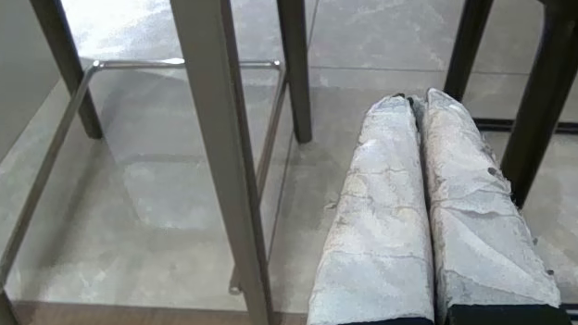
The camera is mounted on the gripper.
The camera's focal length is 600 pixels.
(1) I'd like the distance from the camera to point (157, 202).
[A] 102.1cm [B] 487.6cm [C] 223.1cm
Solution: [A]
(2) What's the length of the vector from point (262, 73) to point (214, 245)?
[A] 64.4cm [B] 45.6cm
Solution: [B]
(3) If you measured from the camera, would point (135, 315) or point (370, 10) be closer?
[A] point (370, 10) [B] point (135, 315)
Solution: [B]
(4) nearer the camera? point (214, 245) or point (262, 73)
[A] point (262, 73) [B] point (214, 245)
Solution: [B]
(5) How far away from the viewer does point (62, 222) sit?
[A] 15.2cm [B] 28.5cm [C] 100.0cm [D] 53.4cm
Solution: [C]
